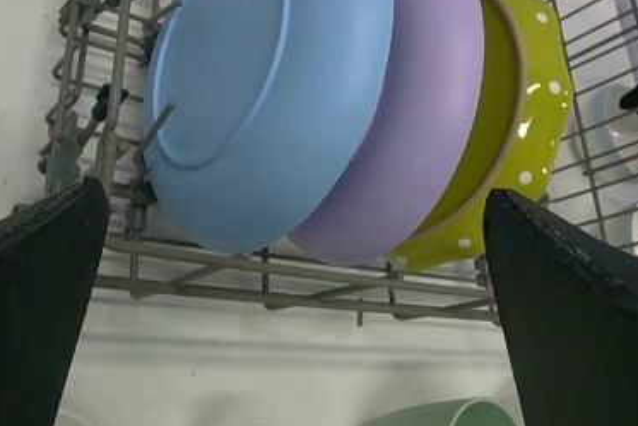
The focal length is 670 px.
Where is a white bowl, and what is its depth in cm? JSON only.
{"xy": [608, 141], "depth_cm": 74.1}
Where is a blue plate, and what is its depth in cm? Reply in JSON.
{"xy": [274, 47], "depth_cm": 29.8}
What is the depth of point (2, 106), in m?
0.401
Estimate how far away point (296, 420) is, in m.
0.453
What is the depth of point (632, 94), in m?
0.691
